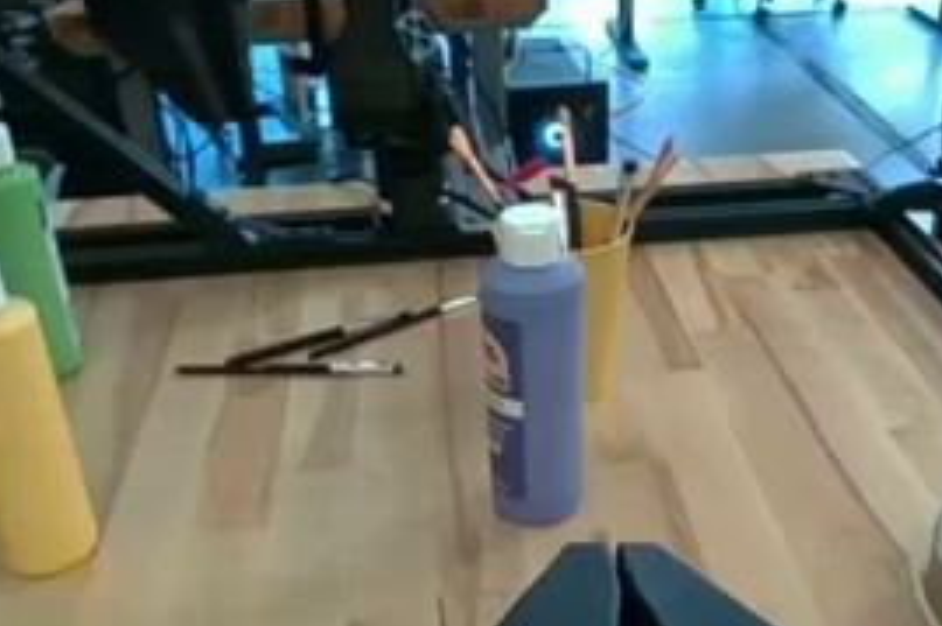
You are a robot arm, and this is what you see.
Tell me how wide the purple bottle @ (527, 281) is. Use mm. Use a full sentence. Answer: The physical width of the purple bottle @ (527, 281) comes out to 48 millimeters.
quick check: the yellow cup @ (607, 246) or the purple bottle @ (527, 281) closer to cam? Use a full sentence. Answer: Depth-wise, of the yellow cup @ (607, 246) and the purple bottle @ (527, 281), the nearer is the purple bottle.
